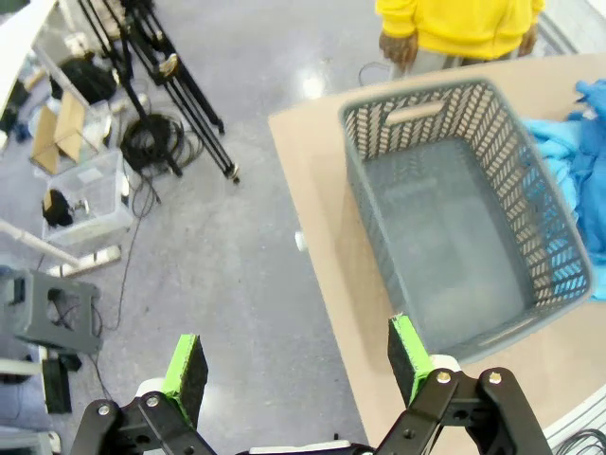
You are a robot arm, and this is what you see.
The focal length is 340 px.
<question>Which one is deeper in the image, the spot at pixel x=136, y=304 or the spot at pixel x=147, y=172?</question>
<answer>spot at pixel x=147, y=172</answer>
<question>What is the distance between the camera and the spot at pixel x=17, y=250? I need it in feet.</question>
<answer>5.3</answer>
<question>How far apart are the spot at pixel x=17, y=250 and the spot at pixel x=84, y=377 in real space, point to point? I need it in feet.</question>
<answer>3.4</answer>
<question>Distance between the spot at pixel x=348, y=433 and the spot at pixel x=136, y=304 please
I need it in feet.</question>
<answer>3.4</answer>
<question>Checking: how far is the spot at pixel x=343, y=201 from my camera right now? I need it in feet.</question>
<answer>1.6</answer>
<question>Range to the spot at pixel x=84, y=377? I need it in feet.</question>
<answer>4.2</answer>
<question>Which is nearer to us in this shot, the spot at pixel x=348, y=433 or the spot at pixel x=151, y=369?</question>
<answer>spot at pixel x=348, y=433</answer>
